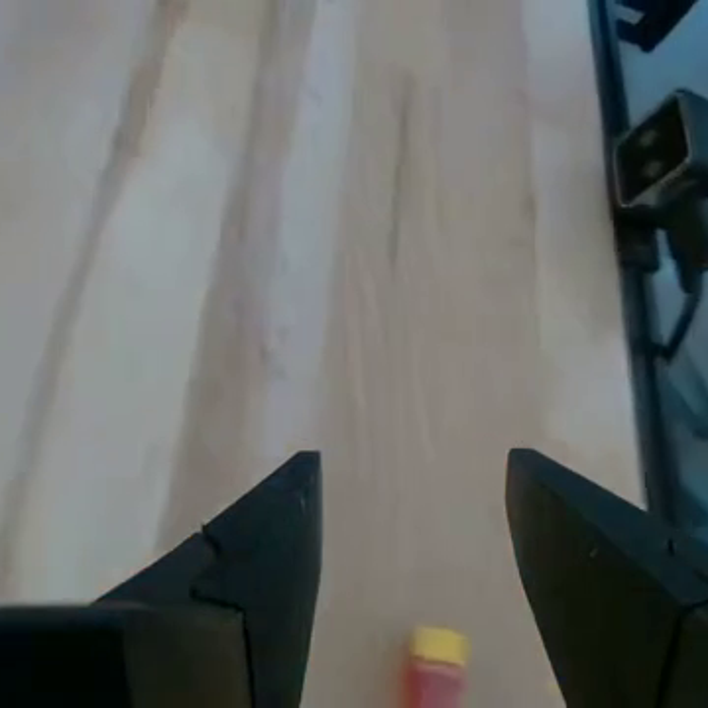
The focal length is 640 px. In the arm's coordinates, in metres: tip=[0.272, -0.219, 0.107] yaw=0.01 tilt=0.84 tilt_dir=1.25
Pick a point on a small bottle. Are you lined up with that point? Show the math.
Small bottle: at (439, 646)
Going straight down, the gripper lands at: (266, 557)
Error right in the image ≈ 0.057 m
Error up in the image ≈ -0.028 m
Image right, in the arm's axes = (cos(yaw), sin(yaw)) = (cos(0.01), sin(0.01)) = (1.000, 0.010)
Image up, in the arm's axes = (-sin(yaw), cos(yaw)) = (-0.010, 1.000)
Move = error right × image right + error up × image up = 0.057 × (1.000, 0.010) + (-0.028) × (-0.010, 1.000) = (0.057, -0.027) m
Target = tip + move = (0.272, -0.219) + (0.057, -0.027) = (0.329, -0.246) m
Length of the move = √(0.057² + (-0.027)²) = 0.063 m
Lined up (within 0.02 m)? 0.063 ≥ 0.02, so no
